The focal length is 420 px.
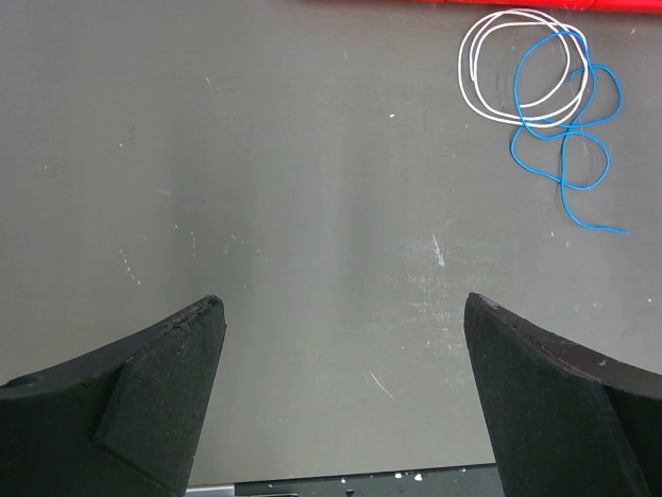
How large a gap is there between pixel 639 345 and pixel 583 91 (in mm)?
229

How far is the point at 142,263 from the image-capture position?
0.31 meters

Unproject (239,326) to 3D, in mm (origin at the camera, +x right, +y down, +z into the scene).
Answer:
(-69, 59, 314)

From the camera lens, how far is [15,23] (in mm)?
297

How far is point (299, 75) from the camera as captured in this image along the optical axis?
32.3 cm

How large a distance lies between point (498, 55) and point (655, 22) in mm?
156

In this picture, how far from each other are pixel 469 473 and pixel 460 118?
292mm

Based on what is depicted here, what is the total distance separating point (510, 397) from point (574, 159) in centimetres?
31.8

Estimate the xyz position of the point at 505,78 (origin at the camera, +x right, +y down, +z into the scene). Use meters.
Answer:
(0.147, -0.144, 0.345)

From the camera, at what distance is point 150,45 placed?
1.013 ft

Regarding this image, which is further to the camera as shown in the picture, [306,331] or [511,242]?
[511,242]

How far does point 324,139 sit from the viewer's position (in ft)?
1.06

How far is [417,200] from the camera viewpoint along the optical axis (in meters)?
0.33

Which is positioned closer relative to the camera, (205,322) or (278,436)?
(205,322)

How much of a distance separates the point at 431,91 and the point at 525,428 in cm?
29.6

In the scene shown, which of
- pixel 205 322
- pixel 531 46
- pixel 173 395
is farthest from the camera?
pixel 531 46

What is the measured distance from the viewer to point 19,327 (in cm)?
29.4

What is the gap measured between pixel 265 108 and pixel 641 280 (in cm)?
35.6

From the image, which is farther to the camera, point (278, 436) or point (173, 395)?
point (278, 436)

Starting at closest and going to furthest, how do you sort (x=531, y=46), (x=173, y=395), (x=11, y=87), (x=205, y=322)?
1. (x=173, y=395)
2. (x=205, y=322)
3. (x=11, y=87)
4. (x=531, y=46)

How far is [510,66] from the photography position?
34.5 cm

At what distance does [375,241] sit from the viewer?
329 millimetres

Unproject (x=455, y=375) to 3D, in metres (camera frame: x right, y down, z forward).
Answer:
(0.102, 0.104, 0.336)
